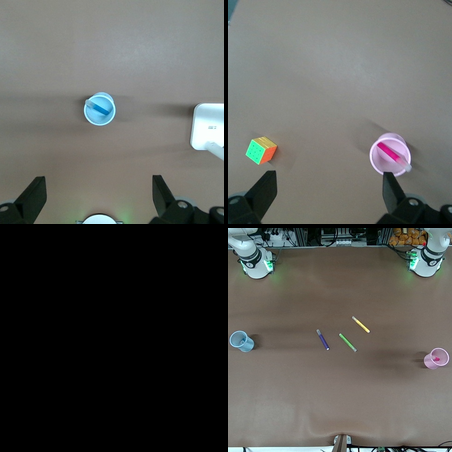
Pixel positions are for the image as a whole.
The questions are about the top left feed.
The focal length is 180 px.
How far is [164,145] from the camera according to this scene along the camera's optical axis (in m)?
0.649

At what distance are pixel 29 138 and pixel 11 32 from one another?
35.1cm

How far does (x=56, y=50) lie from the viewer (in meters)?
0.568

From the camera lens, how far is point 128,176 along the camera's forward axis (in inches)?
26.57

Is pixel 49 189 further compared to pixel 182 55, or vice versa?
pixel 49 189

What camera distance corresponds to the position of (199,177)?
2.235 feet

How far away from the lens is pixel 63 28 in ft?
1.816

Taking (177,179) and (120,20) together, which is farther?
(177,179)

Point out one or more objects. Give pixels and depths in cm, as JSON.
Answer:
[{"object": "blue cup", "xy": [89, 117], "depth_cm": 54.2}]

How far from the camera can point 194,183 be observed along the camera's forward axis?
0.687m

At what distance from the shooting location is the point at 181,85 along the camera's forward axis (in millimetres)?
600

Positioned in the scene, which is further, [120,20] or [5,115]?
[5,115]

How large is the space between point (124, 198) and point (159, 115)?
349 millimetres

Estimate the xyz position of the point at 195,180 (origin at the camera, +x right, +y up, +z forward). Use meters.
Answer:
(0.318, -0.261, 0.684)

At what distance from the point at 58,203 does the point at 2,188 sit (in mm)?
219

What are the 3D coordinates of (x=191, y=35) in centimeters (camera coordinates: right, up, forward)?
(25.0, 24.1, 56.5)

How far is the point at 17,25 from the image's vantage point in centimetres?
54.9

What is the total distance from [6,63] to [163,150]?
607 millimetres
